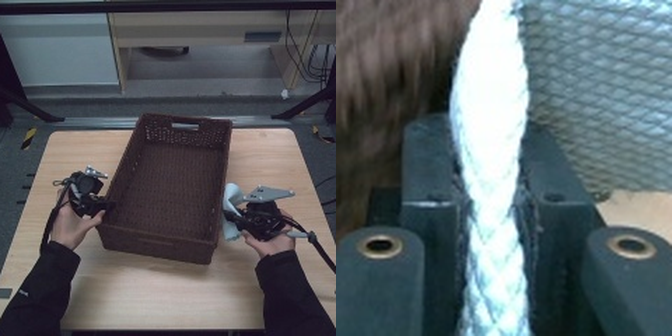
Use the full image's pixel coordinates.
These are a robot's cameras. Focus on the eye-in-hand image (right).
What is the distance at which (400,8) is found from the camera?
26.2cm

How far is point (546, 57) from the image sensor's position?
10.4 centimetres

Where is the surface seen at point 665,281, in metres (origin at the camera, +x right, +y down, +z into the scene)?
(0.018, 0.013, 0.068)

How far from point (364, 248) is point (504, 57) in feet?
0.13

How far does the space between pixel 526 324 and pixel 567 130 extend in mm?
55

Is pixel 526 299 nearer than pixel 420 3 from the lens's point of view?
Yes

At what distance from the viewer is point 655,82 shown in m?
0.10

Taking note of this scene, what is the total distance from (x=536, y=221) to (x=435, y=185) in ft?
0.05

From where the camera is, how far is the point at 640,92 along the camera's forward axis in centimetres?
10.8

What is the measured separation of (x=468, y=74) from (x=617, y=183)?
62mm

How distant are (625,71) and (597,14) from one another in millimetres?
14

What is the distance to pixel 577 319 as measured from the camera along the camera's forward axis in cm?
7.8

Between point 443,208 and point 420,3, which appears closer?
point 443,208

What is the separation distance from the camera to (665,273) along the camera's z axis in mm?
70

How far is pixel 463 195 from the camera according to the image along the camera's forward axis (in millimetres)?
86

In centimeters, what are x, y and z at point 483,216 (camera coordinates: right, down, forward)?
(-0.3, 0.7, 8.3)

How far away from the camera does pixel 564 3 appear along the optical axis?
0.309 feet

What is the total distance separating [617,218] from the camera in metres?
0.22

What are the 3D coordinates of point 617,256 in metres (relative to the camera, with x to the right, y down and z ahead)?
(0.014, 0.011, 0.072)
